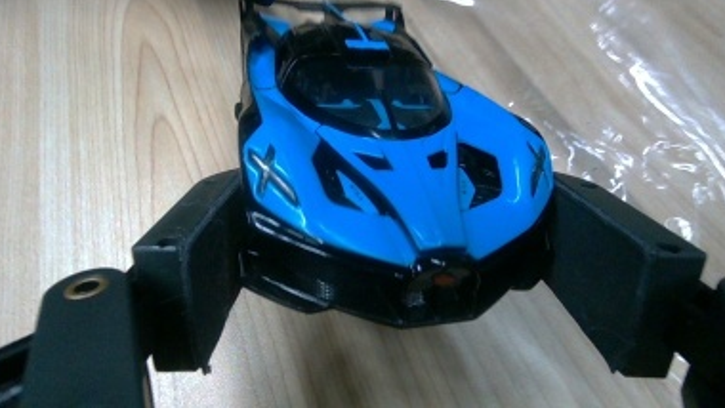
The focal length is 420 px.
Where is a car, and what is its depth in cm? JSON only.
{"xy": [397, 174], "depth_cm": 8.1}
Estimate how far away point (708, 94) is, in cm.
19.4
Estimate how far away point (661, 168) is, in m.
0.17
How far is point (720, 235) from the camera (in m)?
0.15
